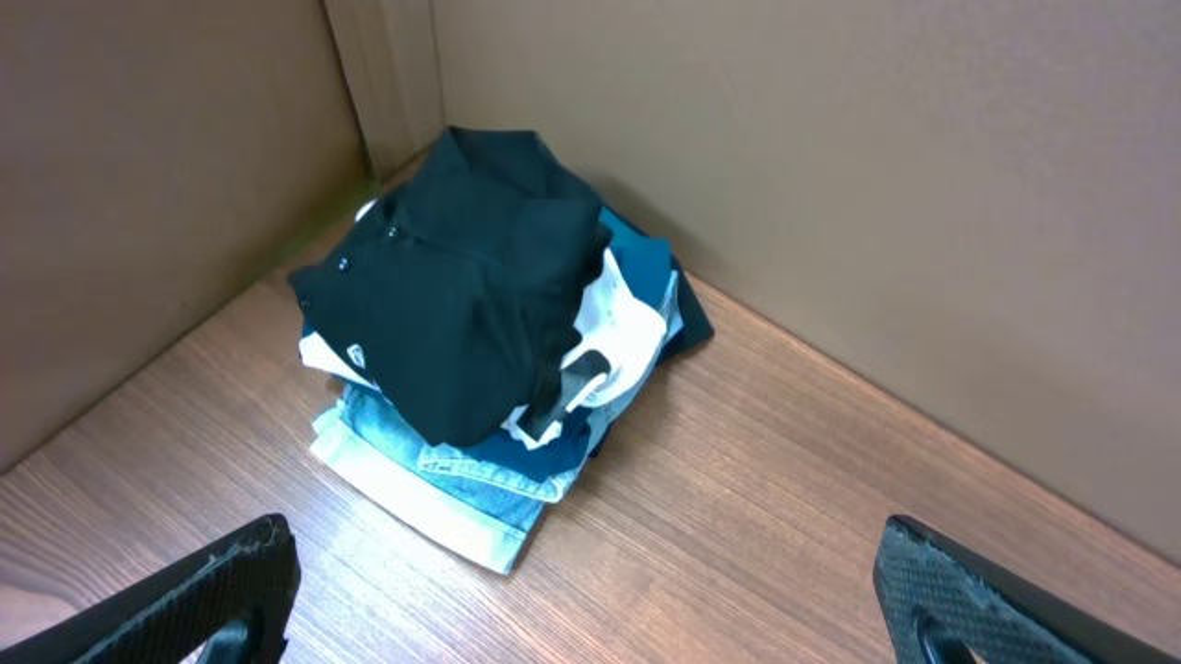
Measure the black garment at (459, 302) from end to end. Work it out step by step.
Real size: about 19.8 cm
Edges: (373, 382), (588, 185)
Apparent size = sqrt((588 - 373)^2 + (382 - 185)^2) = 292 px
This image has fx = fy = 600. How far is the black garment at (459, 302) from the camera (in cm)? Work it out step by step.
Distance from the camera = focal length * real size / apparent size = 600 * 19.8 / 292 = 40.7 cm
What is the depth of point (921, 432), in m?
0.57
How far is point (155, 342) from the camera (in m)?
0.54
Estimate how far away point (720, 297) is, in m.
0.63
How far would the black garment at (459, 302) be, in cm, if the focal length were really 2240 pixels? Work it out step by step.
Distance from the camera = focal length * real size / apparent size = 2240 * 19.8 / 292 = 151.9 cm
